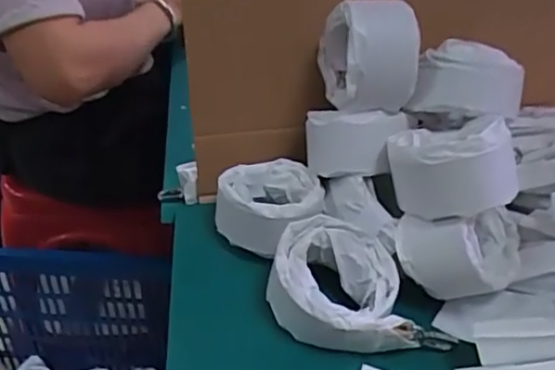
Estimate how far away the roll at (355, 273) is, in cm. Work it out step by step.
Opposite edges: (267, 283), (399, 283)
Real size ~ 10.1 cm
Apparent size = 399 - 267 = 132 px
Focal length ~ 600 px
Depth = focal length * real size / apparent size = 600 * 10.1 / 132 = 45.9 cm
